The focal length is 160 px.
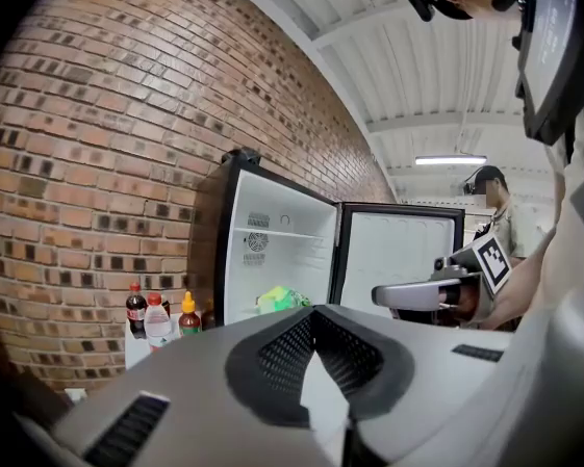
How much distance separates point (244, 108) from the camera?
1.908 ft

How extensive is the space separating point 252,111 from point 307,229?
0.603m

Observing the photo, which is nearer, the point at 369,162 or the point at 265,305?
the point at 265,305

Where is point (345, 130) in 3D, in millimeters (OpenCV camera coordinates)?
(487, -989, 1273)

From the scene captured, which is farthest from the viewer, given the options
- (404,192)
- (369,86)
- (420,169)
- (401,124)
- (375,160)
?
(404,192)

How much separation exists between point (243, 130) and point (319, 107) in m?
0.726

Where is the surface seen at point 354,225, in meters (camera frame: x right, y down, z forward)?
(0.212, -0.028, 0.506)

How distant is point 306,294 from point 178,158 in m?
0.682

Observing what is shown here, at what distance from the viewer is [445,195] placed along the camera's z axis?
2.406 m

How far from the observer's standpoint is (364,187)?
1.716 metres

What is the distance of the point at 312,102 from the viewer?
2.951 ft

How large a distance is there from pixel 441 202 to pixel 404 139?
1.832 m

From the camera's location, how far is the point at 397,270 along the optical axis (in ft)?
1.370

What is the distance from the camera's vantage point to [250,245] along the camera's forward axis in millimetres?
552

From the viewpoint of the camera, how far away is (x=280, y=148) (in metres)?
0.766

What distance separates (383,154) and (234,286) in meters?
3.088

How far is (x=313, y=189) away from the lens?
101.1 centimetres

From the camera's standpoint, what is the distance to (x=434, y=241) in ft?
1.177

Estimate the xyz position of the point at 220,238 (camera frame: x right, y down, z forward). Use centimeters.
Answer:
(-13.5, 1.0, 28.6)

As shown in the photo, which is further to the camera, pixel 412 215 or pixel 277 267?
pixel 277 267

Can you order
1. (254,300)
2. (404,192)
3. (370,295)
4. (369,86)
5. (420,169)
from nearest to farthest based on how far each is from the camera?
(370,295) < (254,300) < (369,86) < (420,169) < (404,192)

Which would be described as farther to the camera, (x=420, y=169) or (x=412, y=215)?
(x=420, y=169)

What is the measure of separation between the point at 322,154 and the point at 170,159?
0.931m
